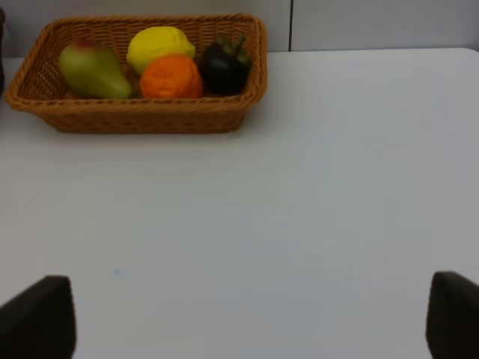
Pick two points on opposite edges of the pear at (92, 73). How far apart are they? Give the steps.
Actual size ≈ 6.7 cm
Edges: (68, 86), (118, 61)
Size in pixels = √((118 - 68)² + (86 - 61)²) = 56 px
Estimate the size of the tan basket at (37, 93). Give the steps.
Actual size ≈ 29.2 cm
Edges: (16, 73), (266, 73)
Size in pixels = 266 - 16 = 250 px
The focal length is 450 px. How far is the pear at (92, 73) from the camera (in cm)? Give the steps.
Depth = focal length × actual size / size in pixels = 450 × 6.7 / 56 = 53.8 cm
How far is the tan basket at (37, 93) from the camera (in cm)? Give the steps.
Depth = focal length × actual size / size in pixels = 450 × 29.2 / 250 = 52.6 cm
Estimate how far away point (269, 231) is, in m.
0.445
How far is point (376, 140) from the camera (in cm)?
52.8
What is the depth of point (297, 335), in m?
0.372
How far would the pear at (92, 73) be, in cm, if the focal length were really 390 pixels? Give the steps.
Depth = focal length × actual size / size in pixels = 390 × 6.7 / 56 = 46.7 cm
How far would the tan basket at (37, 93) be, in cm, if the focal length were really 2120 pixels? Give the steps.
Depth = focal length × actual size / size in pixels = 2120 × 29.2 / 250 = 247.6 cm
